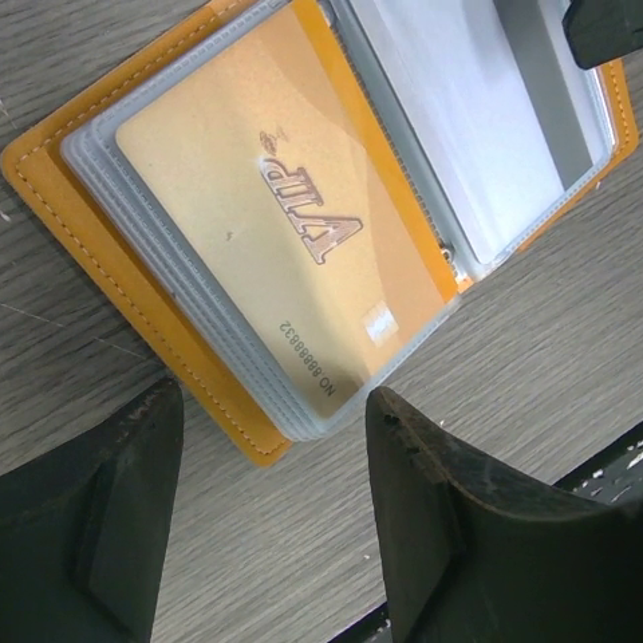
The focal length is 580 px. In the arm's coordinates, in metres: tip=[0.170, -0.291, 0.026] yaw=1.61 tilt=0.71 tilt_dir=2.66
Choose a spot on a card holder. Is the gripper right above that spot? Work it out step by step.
Card holder: pixel (228, 177)
Spot straight below the gripper: (271, 394)
Gap right in the picture ≈ -0.013 m
Gap up in the picture ≈ 0.055 m
Picture right, in the arm's axes = (cos(yaw), sin(yaw)) = (cos(1.61), sin(1.61)) = (-0.039, 0.999)
Picture up, in the arm's axes = (-sin(yaw), cos(yaw)) = (-0.999, -0.039)
Move = gap right · picture right + gap up · picture up = -0.013 · (-0.039, 0.999) + 0.055 · (-0.999, -0.039) = (-0.054, -0.015) m
Target = tip + move = (0.170, -0.291) + (-0.054, -0.015) = (0.116, -0.306) m
Length of the move = √((-0.054)² + (-0.015)²) = 0.056 m
Lined up (within 0.02 m)? 0.056 ≥ 0.02, so no
